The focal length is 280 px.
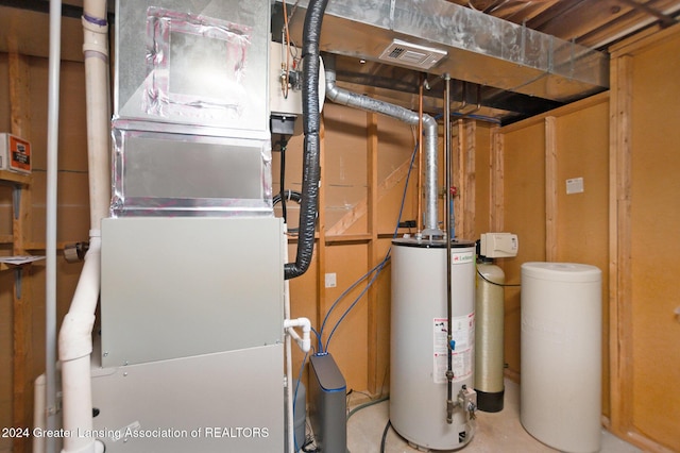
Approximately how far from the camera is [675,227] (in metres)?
1.61

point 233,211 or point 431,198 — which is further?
point 431,198

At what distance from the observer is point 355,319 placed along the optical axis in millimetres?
2262

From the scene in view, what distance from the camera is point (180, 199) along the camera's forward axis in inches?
39.0

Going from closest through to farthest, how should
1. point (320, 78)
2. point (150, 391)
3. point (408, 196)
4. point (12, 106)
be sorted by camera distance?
point (150, 391) < point (320, 78) < point (12, 106) < point (408, 196)

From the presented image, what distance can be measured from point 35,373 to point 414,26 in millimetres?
2704

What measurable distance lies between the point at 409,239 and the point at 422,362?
747 mm

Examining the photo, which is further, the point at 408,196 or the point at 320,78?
the point at 408,196

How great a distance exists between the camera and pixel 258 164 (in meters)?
1.08

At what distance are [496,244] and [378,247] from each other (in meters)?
0.90

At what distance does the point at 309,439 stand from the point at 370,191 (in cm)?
174

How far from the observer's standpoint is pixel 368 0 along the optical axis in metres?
1.27

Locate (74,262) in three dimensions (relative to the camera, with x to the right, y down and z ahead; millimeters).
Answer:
(-1436, 193, 1528)

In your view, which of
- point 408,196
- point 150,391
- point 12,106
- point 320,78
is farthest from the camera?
point 408,196

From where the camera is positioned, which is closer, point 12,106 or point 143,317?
point 143,317

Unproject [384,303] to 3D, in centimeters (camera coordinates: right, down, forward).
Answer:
(36, 63, 232)

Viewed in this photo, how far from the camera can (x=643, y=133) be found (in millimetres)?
1739

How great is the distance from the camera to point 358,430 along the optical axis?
75.0 inches

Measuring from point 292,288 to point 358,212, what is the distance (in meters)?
0.79

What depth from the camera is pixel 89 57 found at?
1045 mm

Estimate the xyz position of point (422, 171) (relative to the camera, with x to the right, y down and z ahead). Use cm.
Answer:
(69, -46, 236)

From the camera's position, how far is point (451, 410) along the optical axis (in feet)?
5.28

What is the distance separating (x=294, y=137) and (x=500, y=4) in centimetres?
142
